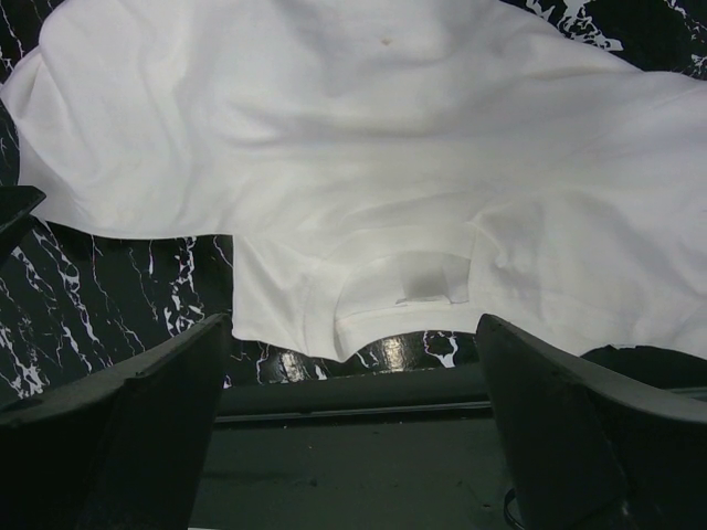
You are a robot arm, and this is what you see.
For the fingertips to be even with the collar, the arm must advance 102 mm.
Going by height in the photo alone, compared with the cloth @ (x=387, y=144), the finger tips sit lower.
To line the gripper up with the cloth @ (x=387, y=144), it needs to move 20 mm to the right.
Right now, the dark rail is 216 mm from the gripper tips.
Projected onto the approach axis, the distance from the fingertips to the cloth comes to 148 mm.
